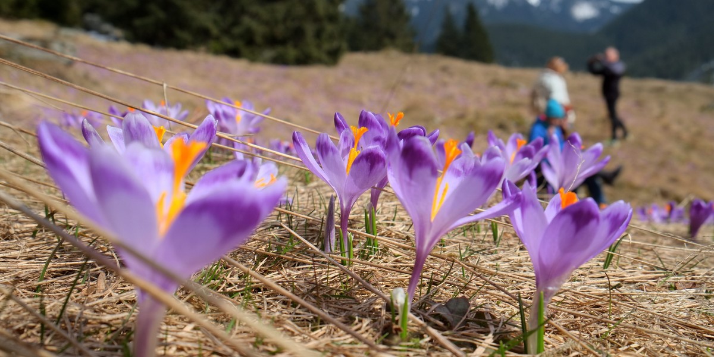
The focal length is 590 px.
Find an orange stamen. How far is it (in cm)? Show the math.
Location: (447, 162)
Edge pixels: (432, 221), (453, 139)
Size in pixels = √((453 − 432)² + (221 − 139)²) = 85 px
True size ≈ 3.3 cm
Distance from the camera = focal length × true size / size in pixels = 590 × 3.3 / 85 = 22.9 cm
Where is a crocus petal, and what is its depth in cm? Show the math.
Location: (124, 203)
Edge pixels: (99, 147), (147, 256)
Size in pixels = √((147 − 99)² + (256 − 147)²) = 119 px
True size ≈ 3.8 cm
Distance from the camera = focal length × true size / size in pixels = 590 × 3.8 / 119 = 18.8 cm
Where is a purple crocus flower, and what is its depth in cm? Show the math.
Location: (561, 237)
Edge pixels: (529, 350), (590, 199)
Size in pixels = √((590 − 529)² + (350 − 199)²) = 163 px
True size ≈ 6.4 cm
Distance from the camera = focal length × true size / size in pixels = 590 × 6.4 / 163 = 23.2 cm
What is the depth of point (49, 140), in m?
0.189
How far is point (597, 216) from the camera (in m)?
0.226
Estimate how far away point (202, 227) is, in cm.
19.0
